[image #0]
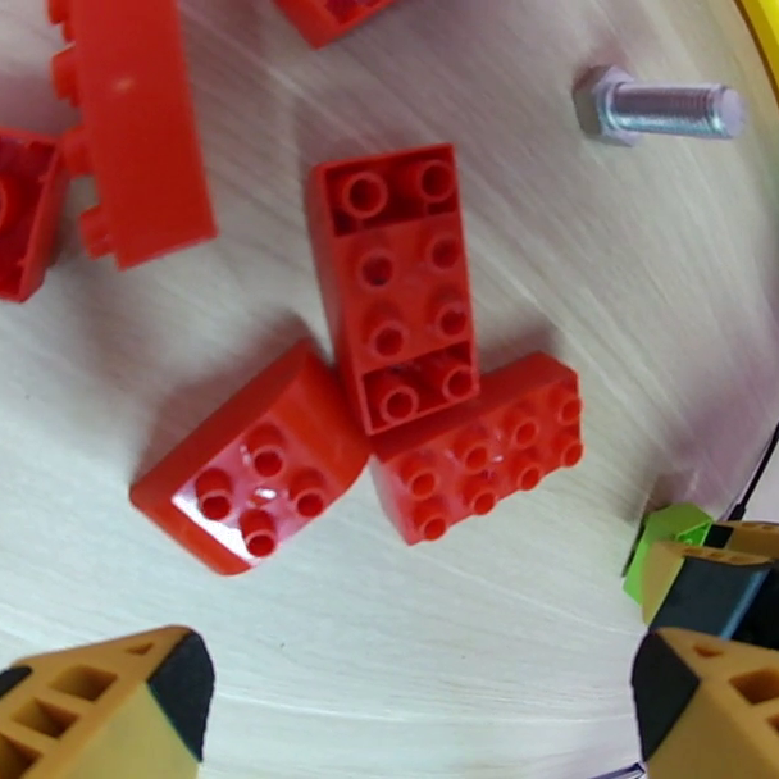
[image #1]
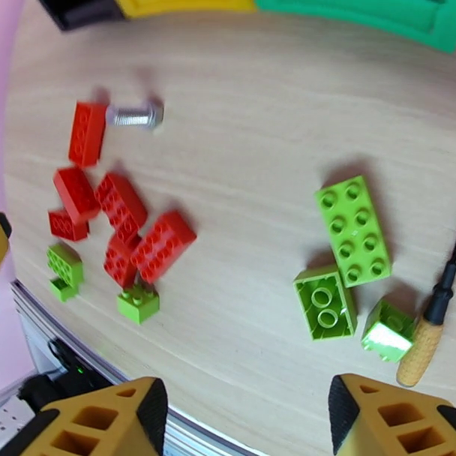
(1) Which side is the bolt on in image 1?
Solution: Left.
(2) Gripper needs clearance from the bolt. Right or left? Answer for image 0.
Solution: Left.
